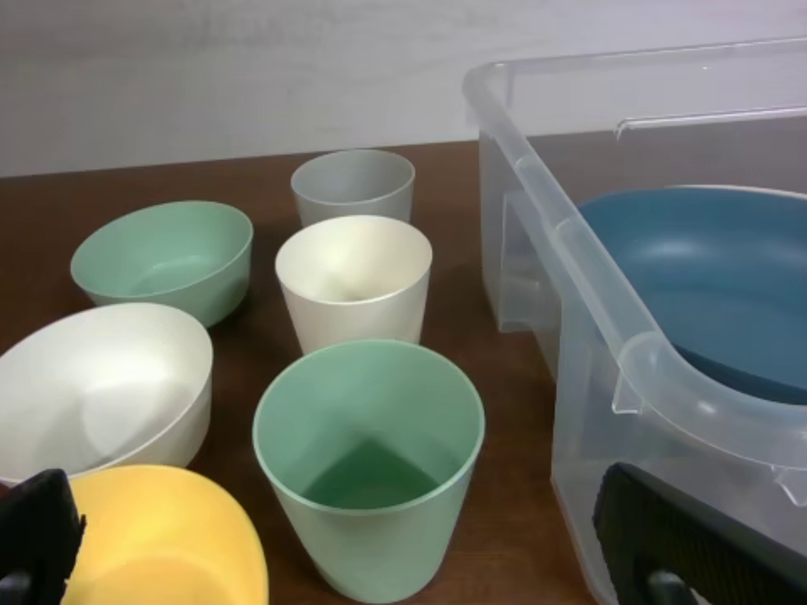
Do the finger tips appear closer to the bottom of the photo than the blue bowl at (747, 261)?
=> Yes
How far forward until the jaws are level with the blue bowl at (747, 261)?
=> ~23.5 cm
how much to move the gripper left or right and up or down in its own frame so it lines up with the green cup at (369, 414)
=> 1.1 cm right and 7.2 cm down
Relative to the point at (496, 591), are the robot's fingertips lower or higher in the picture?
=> Higher
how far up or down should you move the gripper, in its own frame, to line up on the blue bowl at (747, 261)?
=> 4.9 cm down
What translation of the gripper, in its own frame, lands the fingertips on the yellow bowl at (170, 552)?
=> 7.4 cm left, 12.6 cm down and 9.1 cm forward
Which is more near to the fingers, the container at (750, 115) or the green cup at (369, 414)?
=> The green cup
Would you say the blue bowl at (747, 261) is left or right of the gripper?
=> Right
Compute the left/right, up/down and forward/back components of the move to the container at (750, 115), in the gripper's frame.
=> 24.0 cm right, 3.2 cm up and 26.5 cm forward
